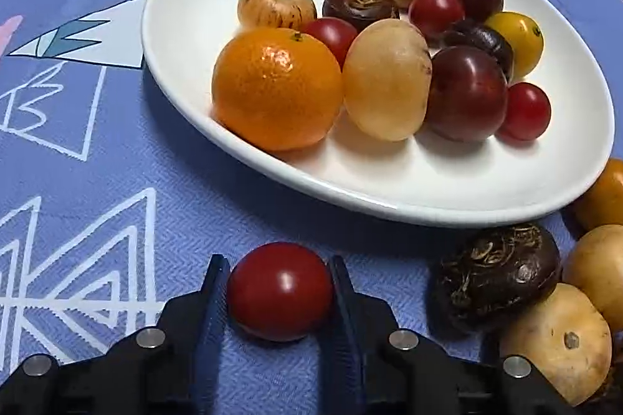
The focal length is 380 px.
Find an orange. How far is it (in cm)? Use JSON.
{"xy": [278, 81], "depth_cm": 11.9}
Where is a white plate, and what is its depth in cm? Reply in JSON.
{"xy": [423, 180], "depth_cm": 14.6}
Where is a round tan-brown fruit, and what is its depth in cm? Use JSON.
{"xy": [562, 334], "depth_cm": 8.8}
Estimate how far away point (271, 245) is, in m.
0.112
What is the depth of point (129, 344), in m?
0.073
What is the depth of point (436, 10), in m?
0.181
